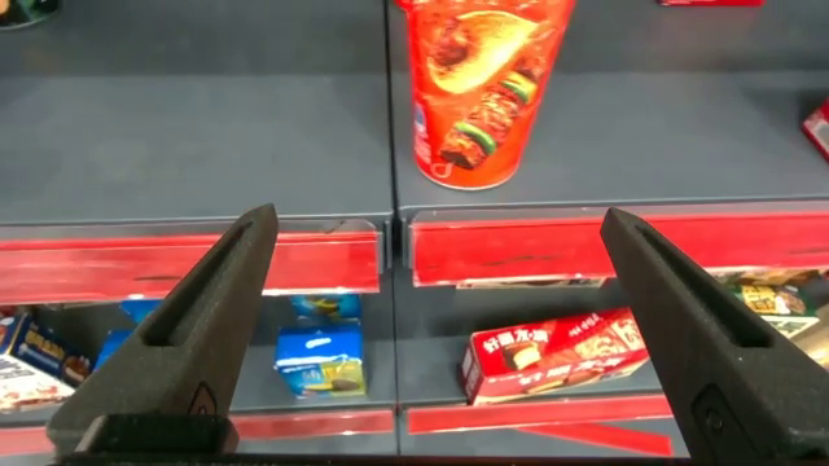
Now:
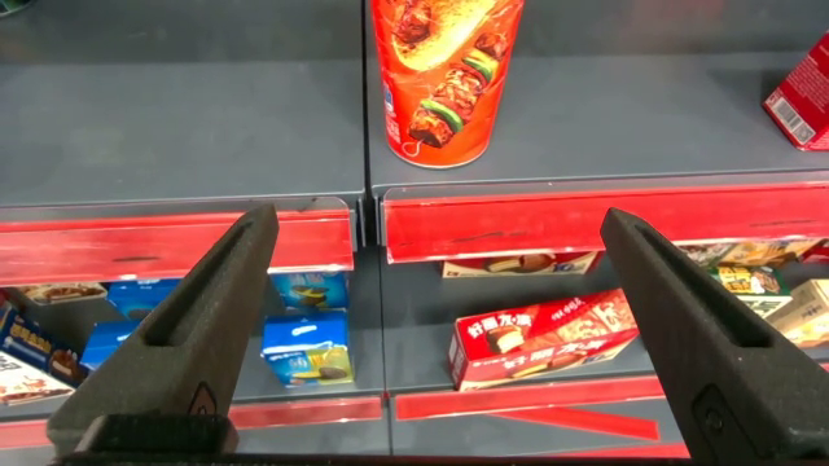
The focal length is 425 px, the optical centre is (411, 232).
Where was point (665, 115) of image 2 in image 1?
[699, 137]
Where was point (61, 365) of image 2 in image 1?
[74, 372]
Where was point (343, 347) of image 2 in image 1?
[358, 361]
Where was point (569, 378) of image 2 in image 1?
[585, 394]
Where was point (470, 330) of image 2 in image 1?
[486, 345]
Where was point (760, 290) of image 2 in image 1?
[786, 311]
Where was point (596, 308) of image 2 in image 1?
[614, 325]
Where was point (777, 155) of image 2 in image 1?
[819, 181]
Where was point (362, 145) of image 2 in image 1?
[388, 164]
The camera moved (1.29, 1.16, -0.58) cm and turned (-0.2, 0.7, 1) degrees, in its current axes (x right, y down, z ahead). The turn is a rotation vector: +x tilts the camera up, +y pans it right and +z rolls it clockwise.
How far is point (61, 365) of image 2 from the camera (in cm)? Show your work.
In image 1: (74, 372)
Lens distortion: small
Without the rotation = (74, 372) rotated by (0.2, -0.7, -1) degrees = (68, 378)
Shift in y = 378 − 365 = 13 px
Pixels from centre = 378 − 232 = 146 px
Depth = (focal length × move down − pixels from centre × move ahead) ÷ shift = (425 × 1.16 − 146 × (-0.58)) ÷ 13 = (493 − (-84.68)) ÷ 13 = 577.68 ÷ 13 = 44.4 cm
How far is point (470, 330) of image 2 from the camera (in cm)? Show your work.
In image 1: (486, 345)
Lens distortion: small
Without the rotation = (486, 345) rotated by (0.2, -0.7, -1) degrees = (483, 342)
Shift in x = 483 − 470 = 13 px
Pixels from centre = 483 − 411 = 72 px
Depth = (focal length × move right − pixels from centre × move ahead) ÷ shift = (425 × 1.29 − 72 × (-0.58)) ÷ 13 = (548.25 − (-41.76)) ÷ 13 = 590.01 ÷ 13 = 45.4 cm
